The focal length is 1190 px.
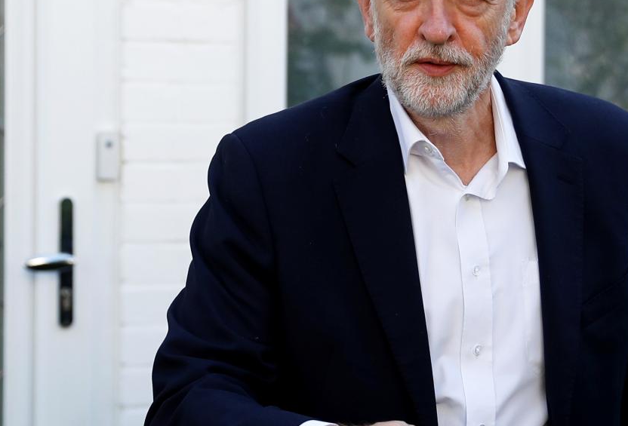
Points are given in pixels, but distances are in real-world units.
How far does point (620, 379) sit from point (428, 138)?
0.47m

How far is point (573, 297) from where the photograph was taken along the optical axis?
69.7 inches

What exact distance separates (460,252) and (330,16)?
169cm

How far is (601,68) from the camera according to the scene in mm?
3526

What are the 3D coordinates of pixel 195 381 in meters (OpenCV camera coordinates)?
(-0.16, 0.23, 1.61)

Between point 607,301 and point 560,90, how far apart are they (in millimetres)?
413

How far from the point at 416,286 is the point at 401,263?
39 millimetres

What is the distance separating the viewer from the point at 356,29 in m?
3.38

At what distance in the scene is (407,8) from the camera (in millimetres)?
1774

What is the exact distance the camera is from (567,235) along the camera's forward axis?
5.93ft

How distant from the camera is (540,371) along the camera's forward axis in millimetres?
1792

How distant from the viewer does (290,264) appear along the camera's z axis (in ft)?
5.72

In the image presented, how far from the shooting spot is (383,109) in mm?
1857

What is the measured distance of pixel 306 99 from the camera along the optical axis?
11.1 ft

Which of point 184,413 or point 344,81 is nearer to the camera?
point 184,413

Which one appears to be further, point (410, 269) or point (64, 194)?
point (64, 194)

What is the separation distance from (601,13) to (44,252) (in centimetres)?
175

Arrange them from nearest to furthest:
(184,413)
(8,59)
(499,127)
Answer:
1. (184,413)
2. (499,127)
3. (8,59)

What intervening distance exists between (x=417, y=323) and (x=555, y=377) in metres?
0.23

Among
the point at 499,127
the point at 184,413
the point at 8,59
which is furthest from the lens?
the point at 8,59

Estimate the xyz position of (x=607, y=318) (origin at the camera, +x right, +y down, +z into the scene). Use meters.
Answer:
(0.44, 0.16, 1.79)

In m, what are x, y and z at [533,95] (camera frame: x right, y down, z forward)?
(0.37, -0.20, 1.99)

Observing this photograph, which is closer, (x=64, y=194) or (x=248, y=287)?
(x=248, y=287)
